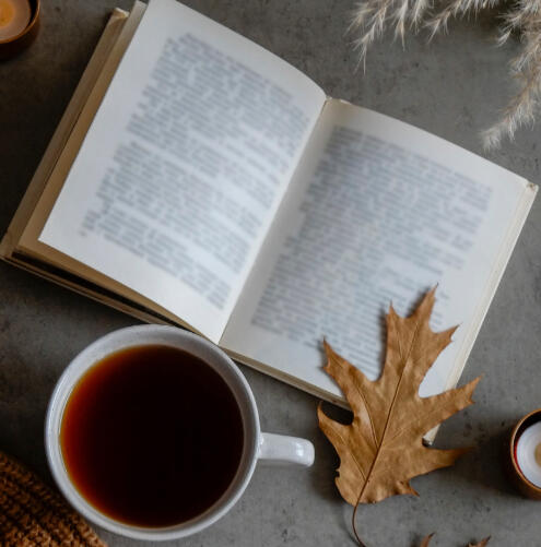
Q1. Estimate the camera's range to the dark tea in mug near (152,437). (Unit: meters) Tell me briefly.
A1. The dark tea in mug near (152,437) is at a depth of 0.682 m.

Q2. What's the depth of the book page near (376,247) in this frame? (Unit: meters) Tell me briefly.
A2. The estimated depth of the book page near (376,247) from the camera is 0.737 m.

Q3. the depth at the dried oak leaf near (392,412)? (Unit: meters) Tell me briefly.
A3. From the lens, the dried oak leaf near (392,412) is about 0.731 m away.

Q4. Find the distance between the white mug near (244,402) and the camera. (Unit: meters) Tell me briefly.
A4. The range from the camera to the white mug near (244,402) is 0.670 m.

